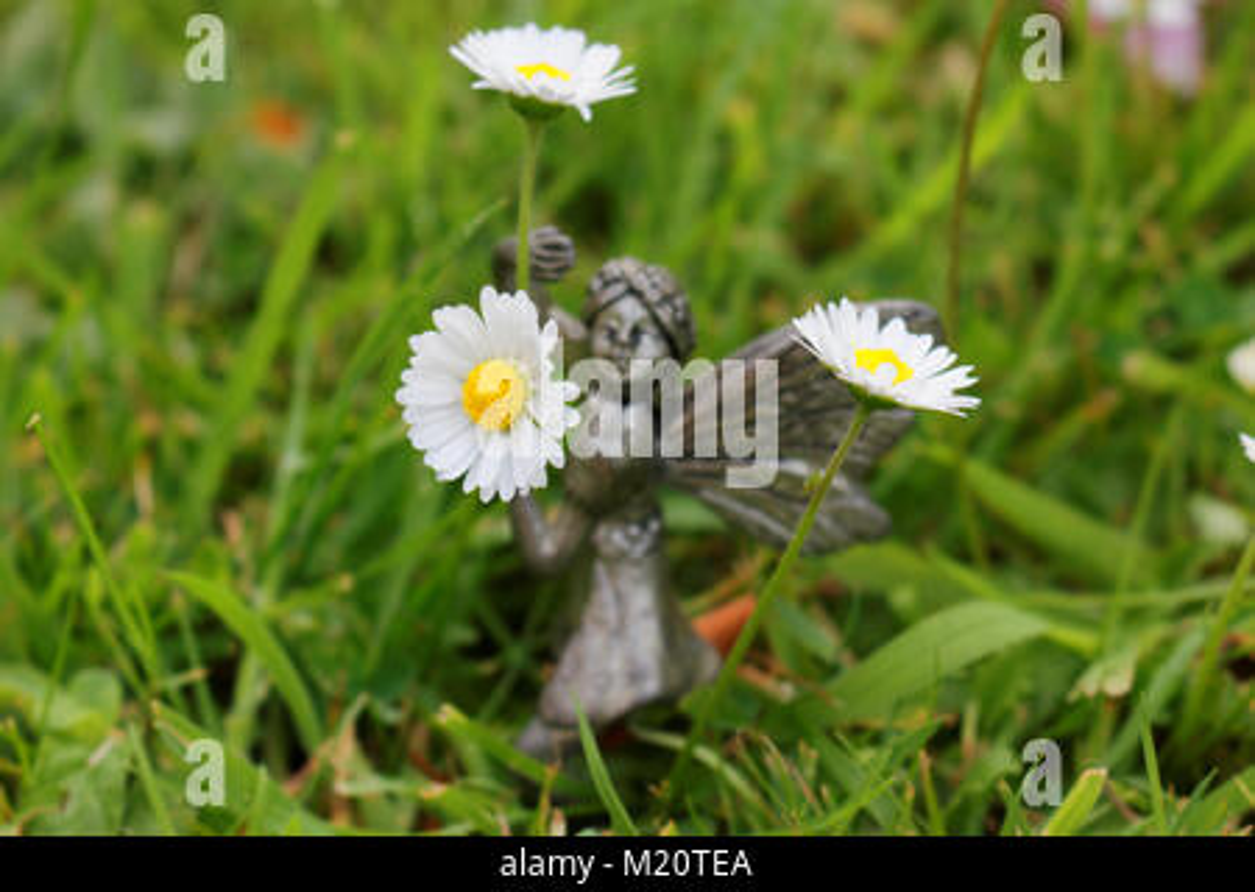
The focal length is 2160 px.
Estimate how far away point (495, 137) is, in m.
0.339
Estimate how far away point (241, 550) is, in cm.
28.3
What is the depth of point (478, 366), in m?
0.224
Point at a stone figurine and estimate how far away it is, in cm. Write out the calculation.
Location: (628, 505)
Edges: (556, 756), (785, 327)
Apparent size = sqrt((785 - 556)**2 + (756 - 327)**2) = 486 px
True size ~ 5.6 cm
Depth = focal length * true size / apparent size = 2160 * 5.6 / 486 = 24.9 cm
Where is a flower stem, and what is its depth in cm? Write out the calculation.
Location: (765, 597)
Edges: (667, 798), (868, 405)
Apparent size = sqrt((868 - 667)**2 + (798 - 405)**2) = 441 px
True size ~ 4.7 cm
Depth = focal length * true size / apparent size = 2160 * 4.7 / 441 = 23.0 cm
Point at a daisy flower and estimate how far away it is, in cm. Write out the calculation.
Location: (489, 397)
Edges: (481, 294), (503, 500)
Apparent size = sqrt((503 - 481)**2 + (500 - 294)**2) = 207 px
True size ~ 2.1 cm
Depth = focal length * true size / apparent size = 2160 * 2.1 / 207 = 21.9 cm
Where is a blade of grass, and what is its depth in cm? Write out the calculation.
Location: (260, 650)
Edges: (182, 572), (322, 737)
Apparent size = sqrt((322 - 182)**2 + (737 - 572)**2) = 216 px
True size ~ 2.5 cm
Depth = focal length * true size / apparent size = 2160 * 2.5 / 216 = 25.0 cm
